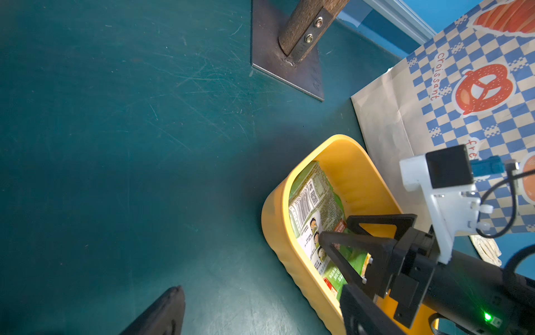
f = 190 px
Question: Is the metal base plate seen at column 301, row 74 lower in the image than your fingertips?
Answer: No.

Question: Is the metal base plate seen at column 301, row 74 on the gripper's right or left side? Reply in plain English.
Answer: Horizontally, the metal base plate seen at column 301, row 74 is offset from the gripper to the right.

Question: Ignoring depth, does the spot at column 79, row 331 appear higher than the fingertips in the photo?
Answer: No.

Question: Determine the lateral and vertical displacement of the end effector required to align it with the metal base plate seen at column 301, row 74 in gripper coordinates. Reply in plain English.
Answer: To center the metal base plate seen at column 301, row 74 on the tool axis, the gripper moves 6.0 centimetres right and 9.2 centimetres up.

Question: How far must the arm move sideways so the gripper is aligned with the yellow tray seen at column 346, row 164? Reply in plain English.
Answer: The lateral move that lines the hand up with the yellow tray seen at column 346, row 164 is 10.3 centimetres right.

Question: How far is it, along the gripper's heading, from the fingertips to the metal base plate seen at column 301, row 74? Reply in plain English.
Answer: The gripper's remaining advance to be level with the metal base plate seen at column 301, row 74 is 27.4 centimetres.

